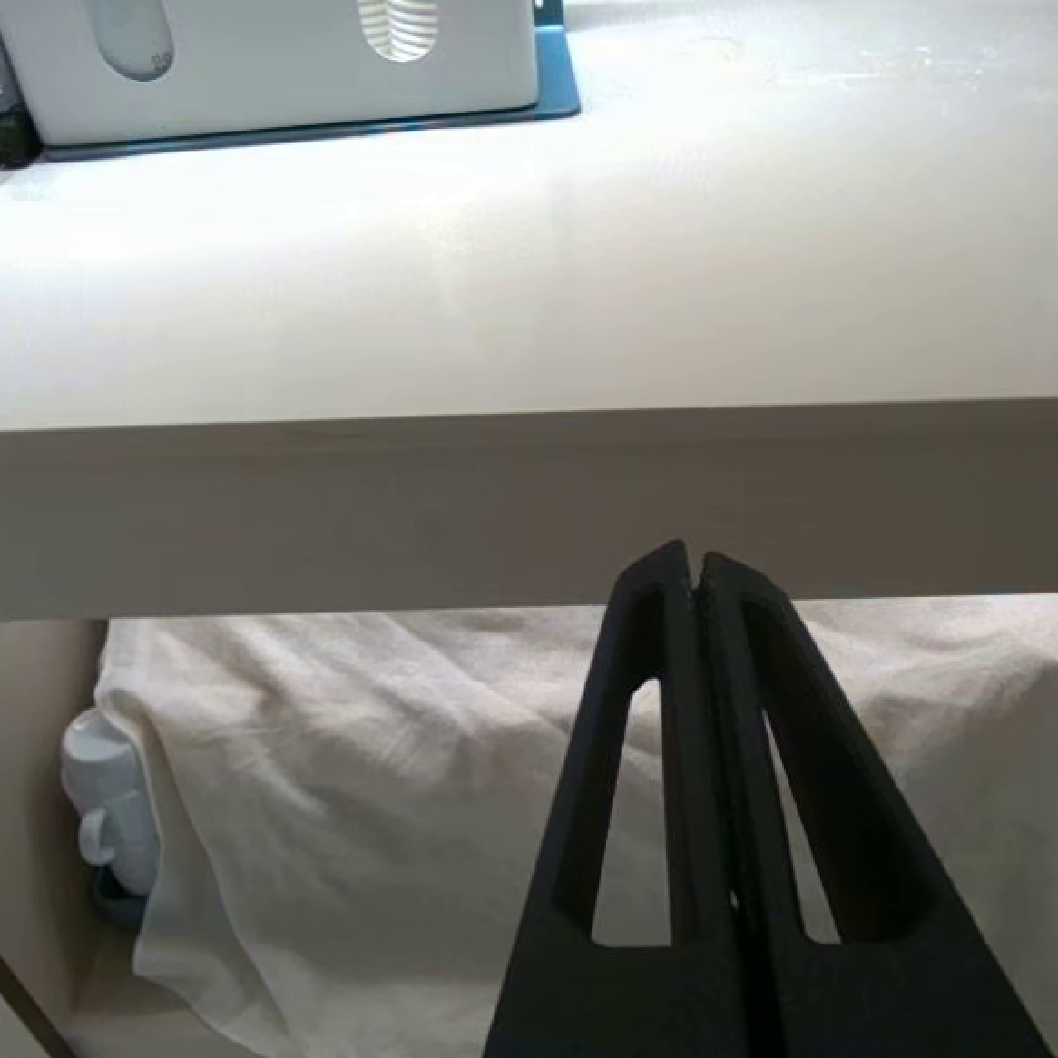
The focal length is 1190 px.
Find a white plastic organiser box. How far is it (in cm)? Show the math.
Pixel: (160, 55)
Edge pixels: (11, 58), (536, 58)
Span in the image = 536 - 11 = 525 px
Real span ≈ 27.6 cm
Depth = focal length × real span / span in the image = 1190 × 27.6 / 525 = 62.6 cm
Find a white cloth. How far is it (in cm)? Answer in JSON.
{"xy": [352, 735], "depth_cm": 77.8}
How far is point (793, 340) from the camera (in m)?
0.47
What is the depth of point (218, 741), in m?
0.77
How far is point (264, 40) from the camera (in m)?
0.62
